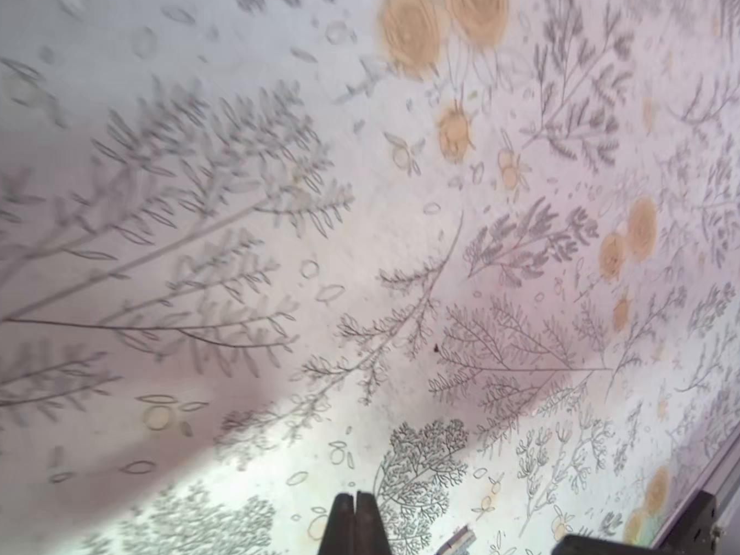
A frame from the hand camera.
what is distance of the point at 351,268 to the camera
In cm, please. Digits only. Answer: 13.6
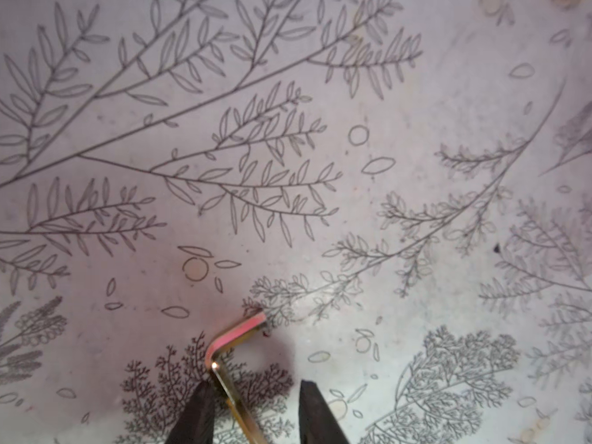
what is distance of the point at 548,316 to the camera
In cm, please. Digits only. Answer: 13.3
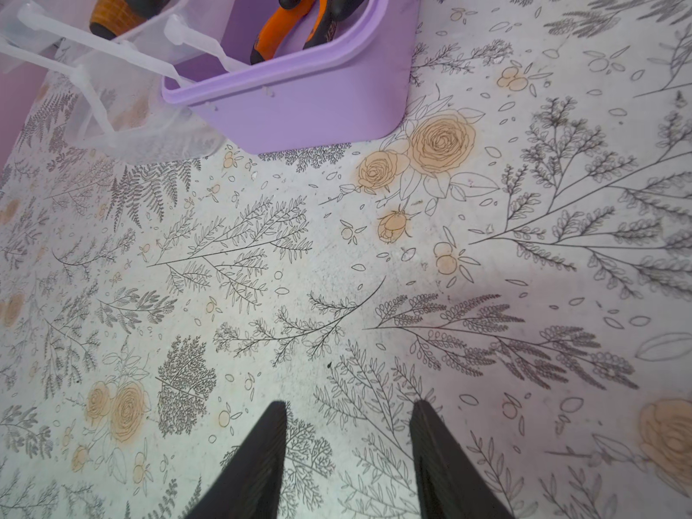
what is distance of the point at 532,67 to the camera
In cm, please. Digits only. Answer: 16.4
